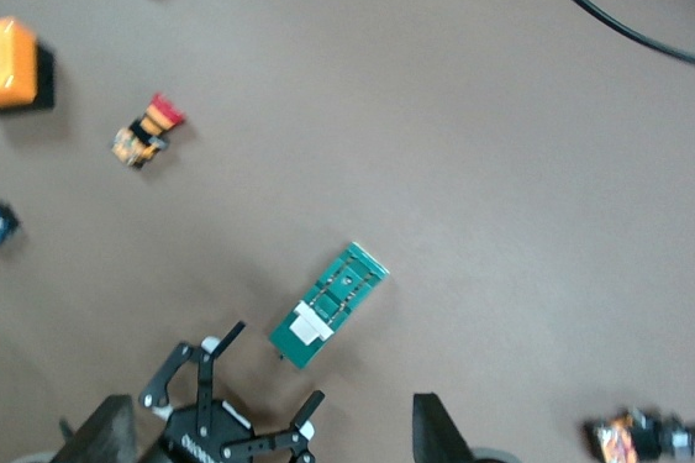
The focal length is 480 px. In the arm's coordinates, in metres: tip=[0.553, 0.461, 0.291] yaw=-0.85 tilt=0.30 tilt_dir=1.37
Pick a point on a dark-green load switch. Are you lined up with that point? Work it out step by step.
Dark-green load switch: pixel (353, 275)
Going straight down, the gripper lands at: (347, 334)
Offset right in the image ~ 0.011 m
Offset up in the image ~ 0.054 m
Image right, in the arm's axes = (cos(yaw), sin(yaw)) = (cos(-0.85), sin(-0.85)) = (0.660, -0.751)
Image up, in the arm's axes = (-sin(yaw), cos(yaw)) = (0.751, 0.660)
Move = offset right * image right + offset up * image up = 0.011 * (0.660, -0.751) + 0.054 * (0.751, 0.660) = (0.048, 0.027) m
Goal = tip + move = (0.553, 0.461) + (0.048, 0.027) = (0.601, 0.488) m
Length of the move = sqrt(0.048**2 + 0.027**2) = 0.055 m
Lined up (within 0.02 m)? 0.055 >= 0.02, so no
